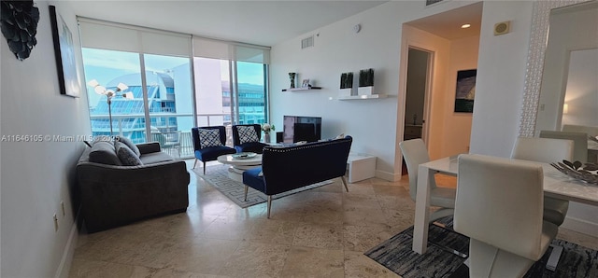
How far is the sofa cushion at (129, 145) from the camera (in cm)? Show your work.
Edge pixels: (115, 136), (141, 154)
Actual size ≈ 45.3 cm
Size in the image = √((141 - 115)² + (154 - 136)²) = 32 px
Focal length ≈ 260 px
Depth = focal length × actual size / size in the image = 260 × 45.3 / 32 = 368.1 cm
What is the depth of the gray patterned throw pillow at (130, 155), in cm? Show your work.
Edge pixels: (115, 142), (137, 165)
Actual size ≈ 33.7 cm
Size in the image = √((137 - 115)² + (165 - 142)²) = 32 px
Depth = focal length × actual size / size in the image = 260 × 33.7 / 32 = 273.8 cm
